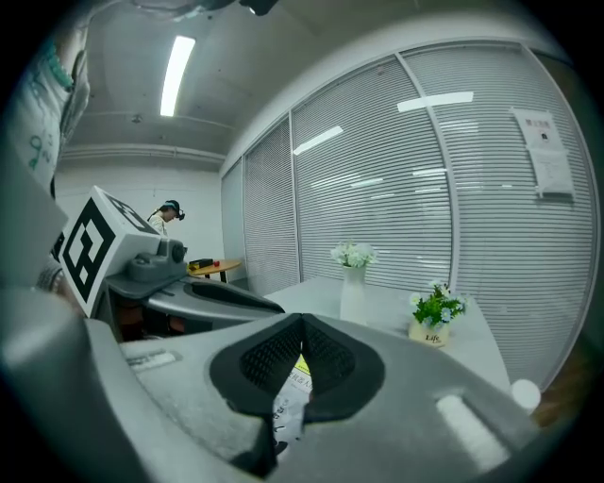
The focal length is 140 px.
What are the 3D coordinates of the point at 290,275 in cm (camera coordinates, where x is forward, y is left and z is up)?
(138.8, 13.0, -34.0)

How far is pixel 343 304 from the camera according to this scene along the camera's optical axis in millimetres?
434

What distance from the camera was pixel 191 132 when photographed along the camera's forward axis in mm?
2205

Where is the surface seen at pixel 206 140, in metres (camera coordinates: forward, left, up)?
(2.494, 2.235, 2.346)

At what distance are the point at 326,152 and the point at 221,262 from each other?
1.976 meters

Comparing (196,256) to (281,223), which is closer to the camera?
(281,223)

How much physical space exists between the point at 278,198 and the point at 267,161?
1.806 ft

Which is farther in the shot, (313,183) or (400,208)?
(313,183)

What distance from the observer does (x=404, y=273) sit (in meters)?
0.714

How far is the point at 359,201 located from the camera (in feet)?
2.882

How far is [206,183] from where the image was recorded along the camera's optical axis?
270.7cm

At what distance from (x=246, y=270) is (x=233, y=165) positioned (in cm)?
188.3

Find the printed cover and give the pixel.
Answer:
(291, 383)

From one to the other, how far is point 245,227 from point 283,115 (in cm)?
153.4

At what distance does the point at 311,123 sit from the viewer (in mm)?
1067

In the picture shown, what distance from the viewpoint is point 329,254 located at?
1.066 m

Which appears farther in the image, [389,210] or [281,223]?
[281,223]

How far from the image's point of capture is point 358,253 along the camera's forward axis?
0.384 metres
